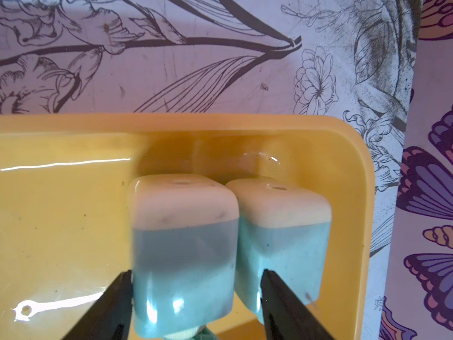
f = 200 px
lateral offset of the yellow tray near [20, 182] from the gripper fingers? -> Left 12.4 cm.
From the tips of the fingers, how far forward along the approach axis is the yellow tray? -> About 5.9 cm.
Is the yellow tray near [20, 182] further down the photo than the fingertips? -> No.
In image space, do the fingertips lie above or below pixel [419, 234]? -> Below.
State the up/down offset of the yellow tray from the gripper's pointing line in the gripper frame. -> Up 1.7 cm.
